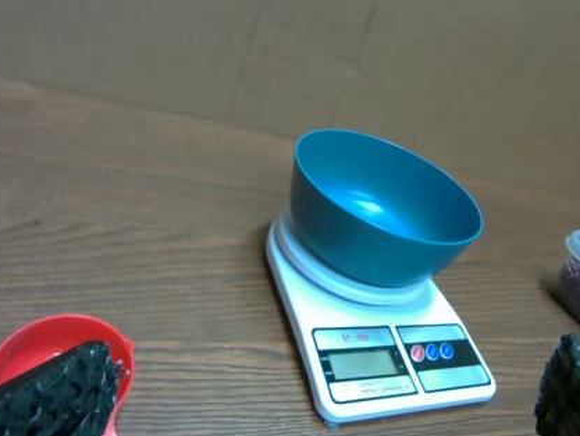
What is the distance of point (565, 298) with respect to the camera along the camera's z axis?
1.602ft

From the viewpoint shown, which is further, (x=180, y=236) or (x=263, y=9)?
(x=263, y=9)

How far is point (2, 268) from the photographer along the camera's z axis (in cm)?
31.4

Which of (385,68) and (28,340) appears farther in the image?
(385,68)

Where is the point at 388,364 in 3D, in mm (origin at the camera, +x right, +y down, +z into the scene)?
(71, 104, 318)

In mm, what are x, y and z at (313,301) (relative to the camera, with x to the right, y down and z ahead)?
(18, 62, 340)

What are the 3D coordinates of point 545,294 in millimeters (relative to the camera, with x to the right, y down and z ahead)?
(303, 91, 506)

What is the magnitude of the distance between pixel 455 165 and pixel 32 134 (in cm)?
62.1

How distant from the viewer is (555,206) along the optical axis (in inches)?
31.09

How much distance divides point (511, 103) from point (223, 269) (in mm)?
596

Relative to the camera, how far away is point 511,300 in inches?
18.64

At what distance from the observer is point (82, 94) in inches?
21.96

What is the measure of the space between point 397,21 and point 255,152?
0.27 m

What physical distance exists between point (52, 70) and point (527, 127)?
2.389 feet

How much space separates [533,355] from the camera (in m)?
0.41

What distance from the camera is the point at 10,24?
0.50 m

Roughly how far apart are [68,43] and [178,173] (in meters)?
0.20

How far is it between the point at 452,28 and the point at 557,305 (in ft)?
1.32

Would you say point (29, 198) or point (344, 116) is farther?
point (344, 116)

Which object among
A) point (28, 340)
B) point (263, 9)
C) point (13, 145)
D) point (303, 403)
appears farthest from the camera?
point (263, 9)

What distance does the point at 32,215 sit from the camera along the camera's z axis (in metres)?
0.36

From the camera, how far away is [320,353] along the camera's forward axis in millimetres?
306

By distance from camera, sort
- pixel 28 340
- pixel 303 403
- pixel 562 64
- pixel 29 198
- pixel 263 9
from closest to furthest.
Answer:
pixel 28 340 < pixel 303 403 < pixel 29 198 < pixel 263 9 < pixel 562 64
